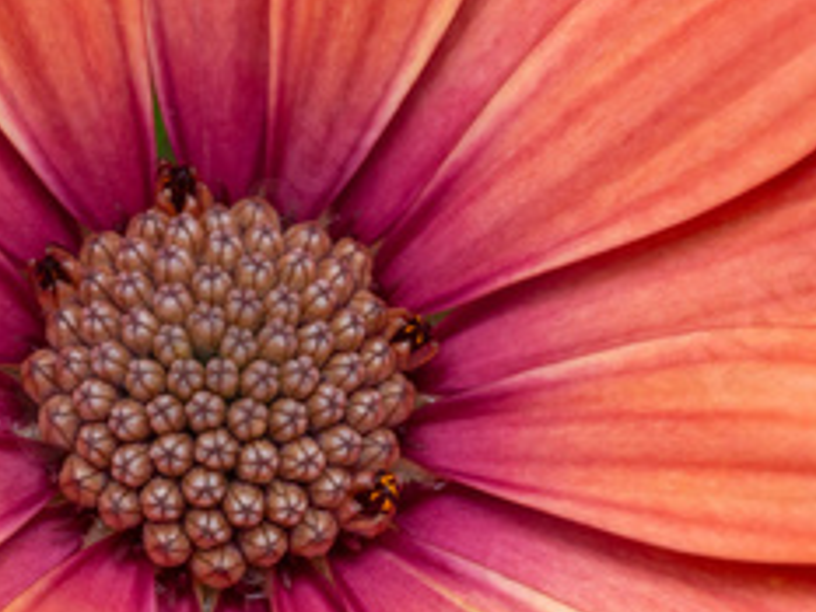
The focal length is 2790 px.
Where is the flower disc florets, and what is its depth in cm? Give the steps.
Pixel: (225, 382)
Edge pixels: (54, 250), (386, 522)
Size in pixels = √((386 - 54)² + (522 - 250)²) = 429 px
Physical size ≈ 1.5 cm
Depth = focal length · physical size / size in pixels = 2790 · 1.5 / 429 = 9.8 cm
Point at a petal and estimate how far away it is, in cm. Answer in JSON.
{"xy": [758, 449], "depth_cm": 8.7}
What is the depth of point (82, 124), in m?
0.09
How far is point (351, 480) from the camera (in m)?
0.10
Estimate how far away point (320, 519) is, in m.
0.09
